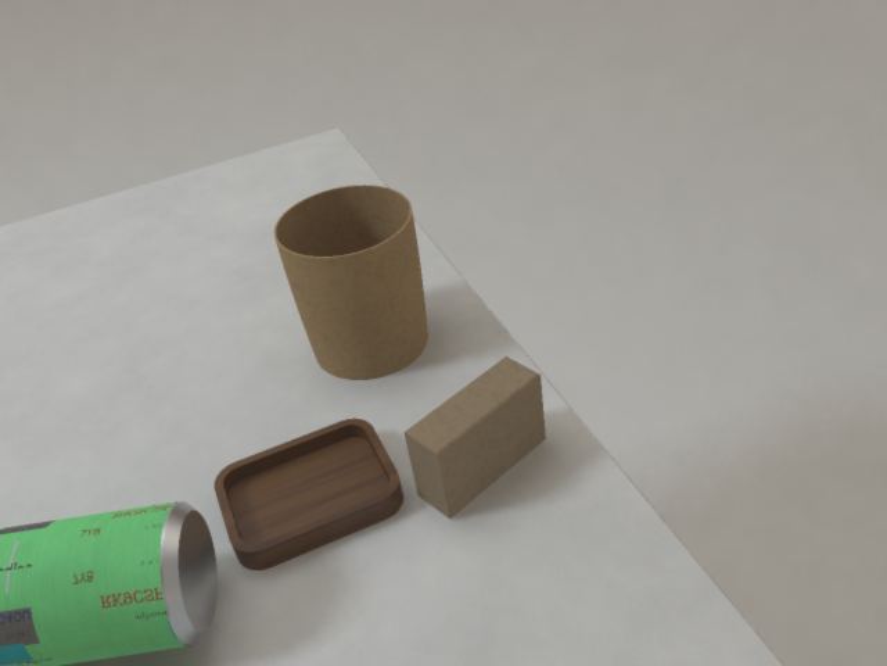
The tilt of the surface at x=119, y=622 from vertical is 19 deg.
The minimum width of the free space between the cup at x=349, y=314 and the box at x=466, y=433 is 0.068 metres.
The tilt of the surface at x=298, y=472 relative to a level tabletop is 0 deg.
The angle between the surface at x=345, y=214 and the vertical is 1 deg.
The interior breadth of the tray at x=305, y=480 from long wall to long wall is 0.048 metres.
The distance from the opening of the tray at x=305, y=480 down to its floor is 0.008 metres.
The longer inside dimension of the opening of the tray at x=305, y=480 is 0.067 metres.
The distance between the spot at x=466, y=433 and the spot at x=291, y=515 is 0.087 metres.
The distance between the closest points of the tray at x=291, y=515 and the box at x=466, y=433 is 0.006 metres.
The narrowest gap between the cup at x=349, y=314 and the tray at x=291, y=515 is 0.040 metres.
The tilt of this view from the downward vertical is 53 deg.
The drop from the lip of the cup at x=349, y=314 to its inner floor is 0.070 metres.
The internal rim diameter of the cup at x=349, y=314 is 0.066 metres.
